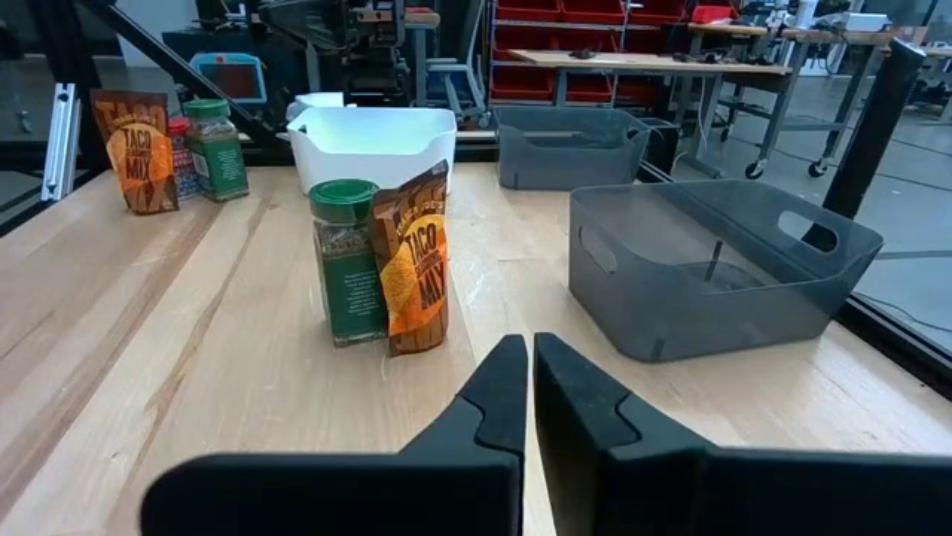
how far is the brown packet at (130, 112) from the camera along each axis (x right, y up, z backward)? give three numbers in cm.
(-35.9, 16.1, -49.3)
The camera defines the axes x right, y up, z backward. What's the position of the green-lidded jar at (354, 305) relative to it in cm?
(-8.3, -2.5, -32.7)
